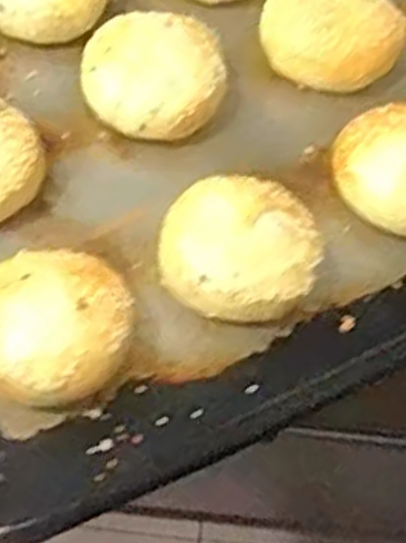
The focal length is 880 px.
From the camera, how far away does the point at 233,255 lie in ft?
1.060

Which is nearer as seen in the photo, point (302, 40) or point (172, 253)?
point (172, 253)

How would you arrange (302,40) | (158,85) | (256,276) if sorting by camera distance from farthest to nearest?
(302,40)
(158,85)
(256,276)

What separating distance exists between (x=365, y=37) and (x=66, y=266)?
0.180m

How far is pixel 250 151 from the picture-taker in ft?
1.314

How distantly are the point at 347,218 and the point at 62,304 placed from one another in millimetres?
139

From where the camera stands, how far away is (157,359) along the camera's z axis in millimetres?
331

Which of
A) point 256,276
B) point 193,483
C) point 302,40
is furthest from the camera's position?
point 193,483

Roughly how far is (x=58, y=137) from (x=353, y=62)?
135mm

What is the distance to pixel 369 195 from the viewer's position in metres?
0.369

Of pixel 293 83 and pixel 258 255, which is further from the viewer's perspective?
pixel 293 83

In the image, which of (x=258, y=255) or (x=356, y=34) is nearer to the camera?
(x=258, y=255)

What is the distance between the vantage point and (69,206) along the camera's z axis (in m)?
0.368

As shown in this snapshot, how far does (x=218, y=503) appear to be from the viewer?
1.597m

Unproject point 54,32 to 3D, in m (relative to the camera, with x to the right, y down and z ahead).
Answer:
(-0.069, -0.109, 0.412)

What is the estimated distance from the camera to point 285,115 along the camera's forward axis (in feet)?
1.362

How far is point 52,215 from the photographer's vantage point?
0.364 m

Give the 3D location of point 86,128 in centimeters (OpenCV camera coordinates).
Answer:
(-5.2, -6.3, 39.3)

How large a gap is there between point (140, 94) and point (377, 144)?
9.9cm

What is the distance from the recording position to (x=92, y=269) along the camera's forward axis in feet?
1.042

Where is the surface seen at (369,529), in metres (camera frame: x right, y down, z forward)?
(0.302, 0.470, 1.612)

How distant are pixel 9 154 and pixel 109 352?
0.304 feet

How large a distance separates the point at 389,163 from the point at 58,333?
157mm
